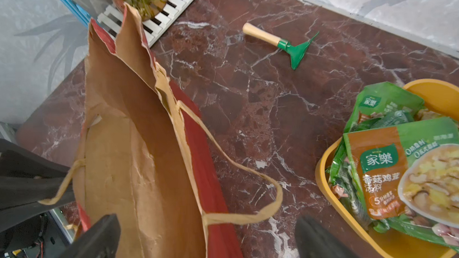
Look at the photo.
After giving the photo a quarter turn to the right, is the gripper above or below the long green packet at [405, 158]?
above
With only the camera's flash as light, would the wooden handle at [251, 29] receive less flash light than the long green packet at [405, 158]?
yes
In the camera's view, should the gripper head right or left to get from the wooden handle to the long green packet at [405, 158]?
right
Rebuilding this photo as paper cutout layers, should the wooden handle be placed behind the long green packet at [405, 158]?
yes
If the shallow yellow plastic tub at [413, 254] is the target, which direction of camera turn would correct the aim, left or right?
right
